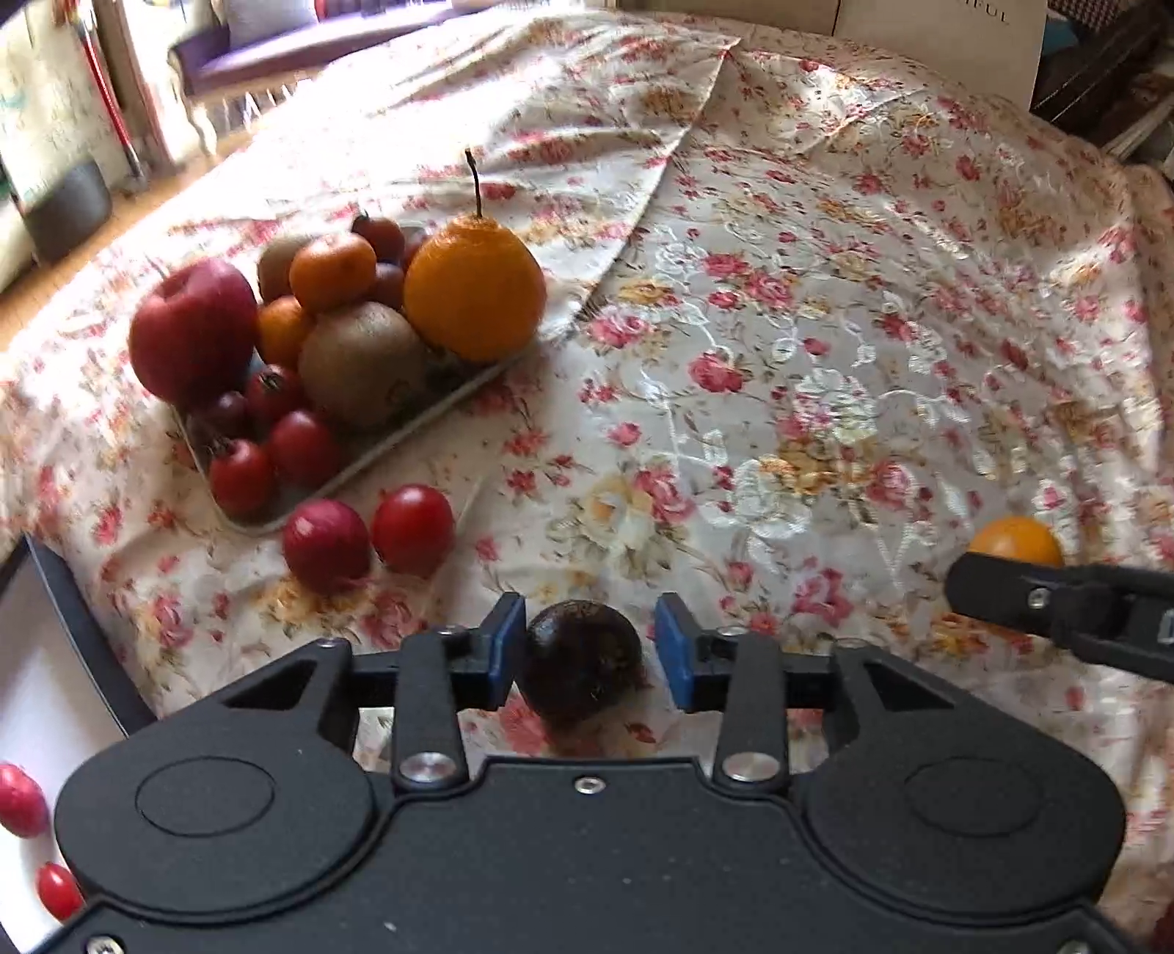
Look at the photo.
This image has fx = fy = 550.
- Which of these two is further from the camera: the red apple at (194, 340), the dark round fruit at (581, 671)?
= red apple
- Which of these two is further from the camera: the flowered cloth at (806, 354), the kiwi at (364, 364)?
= flowered cloth
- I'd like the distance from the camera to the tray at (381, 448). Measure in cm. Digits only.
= 22.7
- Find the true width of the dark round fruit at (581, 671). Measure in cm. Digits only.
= 4.1
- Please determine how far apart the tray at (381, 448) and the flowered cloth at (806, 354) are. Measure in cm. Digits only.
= 20.6
